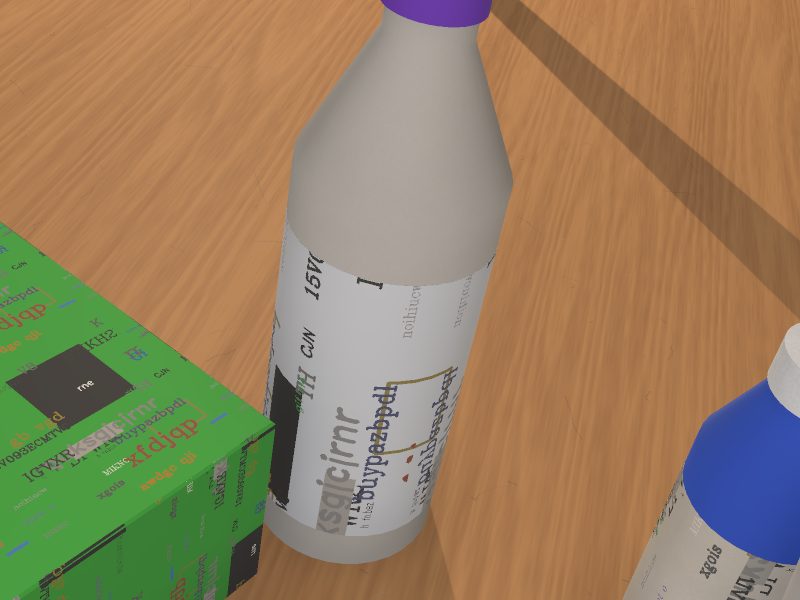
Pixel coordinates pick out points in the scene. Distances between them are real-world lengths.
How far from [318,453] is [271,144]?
27.9cm

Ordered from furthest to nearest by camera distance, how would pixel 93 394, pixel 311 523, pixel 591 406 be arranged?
pixel 591 406 → pixel 311 523 → pixel 93 394

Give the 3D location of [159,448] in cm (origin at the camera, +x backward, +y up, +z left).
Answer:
(-31.9, -4.2, 6.9)

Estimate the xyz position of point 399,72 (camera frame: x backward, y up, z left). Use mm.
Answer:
(-293, 60, 0)

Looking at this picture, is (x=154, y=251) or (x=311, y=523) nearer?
(x=311, y=523)

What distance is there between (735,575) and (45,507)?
0.192 m

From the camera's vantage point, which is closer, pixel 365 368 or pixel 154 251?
pixel 365 368

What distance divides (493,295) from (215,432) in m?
0.224

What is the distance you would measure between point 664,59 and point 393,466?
0.500 meters

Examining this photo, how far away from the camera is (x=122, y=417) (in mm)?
326

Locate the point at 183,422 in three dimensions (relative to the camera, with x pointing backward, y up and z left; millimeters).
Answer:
(-328, -36, 64)

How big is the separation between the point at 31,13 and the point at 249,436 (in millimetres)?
445

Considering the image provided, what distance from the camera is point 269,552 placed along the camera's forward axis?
0.387 metres

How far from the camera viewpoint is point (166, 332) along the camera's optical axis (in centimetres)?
46.8

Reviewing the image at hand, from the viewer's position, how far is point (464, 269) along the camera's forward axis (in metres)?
0.319

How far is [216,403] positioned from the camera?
33.7cm

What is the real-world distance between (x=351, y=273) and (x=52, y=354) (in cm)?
10.0

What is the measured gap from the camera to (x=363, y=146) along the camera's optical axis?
0.299 metres

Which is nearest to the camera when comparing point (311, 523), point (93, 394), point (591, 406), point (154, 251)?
point (93, 394)

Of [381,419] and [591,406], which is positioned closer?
[381,419]

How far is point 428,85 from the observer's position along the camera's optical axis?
293 mm

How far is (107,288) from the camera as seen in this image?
485mm

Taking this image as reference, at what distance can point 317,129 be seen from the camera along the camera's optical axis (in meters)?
0.311
